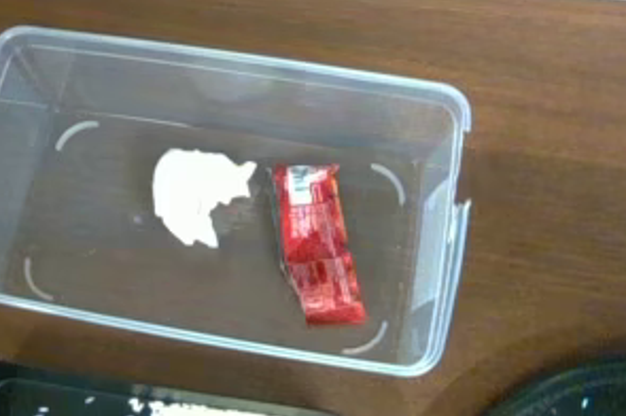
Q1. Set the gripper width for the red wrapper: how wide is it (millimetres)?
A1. 49

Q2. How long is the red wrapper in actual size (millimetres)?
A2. 117

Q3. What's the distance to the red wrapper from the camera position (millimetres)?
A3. 499

